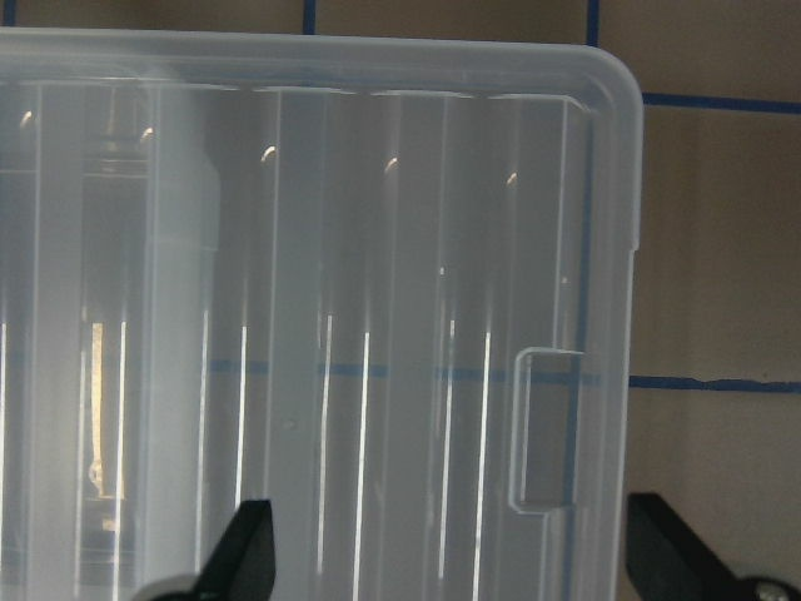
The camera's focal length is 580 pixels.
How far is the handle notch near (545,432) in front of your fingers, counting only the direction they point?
32.6 cm.
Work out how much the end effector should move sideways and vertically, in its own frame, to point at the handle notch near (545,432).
Right 10.7 cm and down 9.1 cm.
